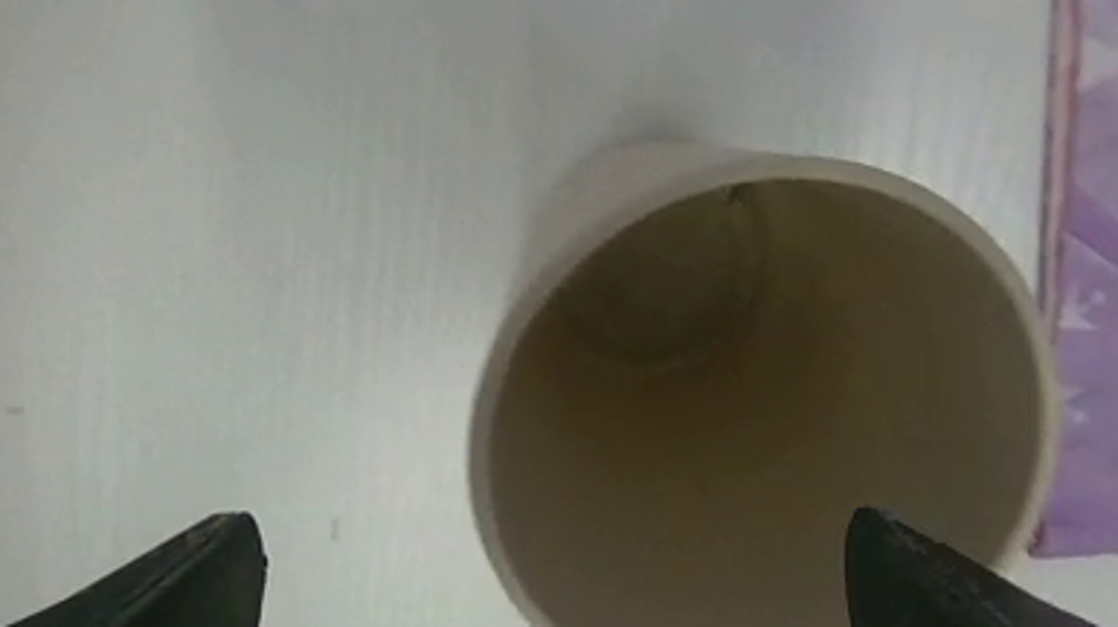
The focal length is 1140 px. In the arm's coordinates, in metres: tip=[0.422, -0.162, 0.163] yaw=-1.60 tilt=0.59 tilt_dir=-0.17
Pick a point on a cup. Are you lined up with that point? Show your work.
Cup: at (762, 462)
Where the gripper would land: (507, 311)
Offset right in the picture ≈ 0.050 m
Offset up in the picture ≈ -0.021 m
Picture right, in the arm's axes = (cos(yaw), sin(yaw)) = (cos(-1.60), sin(-1.60)) = (-0.029, -1.000)
Picture up, in the arm's axes = (-sin(yaw), cos(yaw)) = (1.000, -0.029)
Move = offset right × picture right + offset up × picture up = 0.050 × (-0.029, -1.000) + (-0.021) × (1.000, -0.029) = (-0.022, -0.049) m
New position = tip + move = (0.422, -0.162) + (-0.022, -0.049) = (0.400, -0.211) m
Length of the move = √((-0.022)² + (-0.049)²) = 0.054 m
Lined up (within 0.02 m)? 0.054 ≥ 0.02, so no
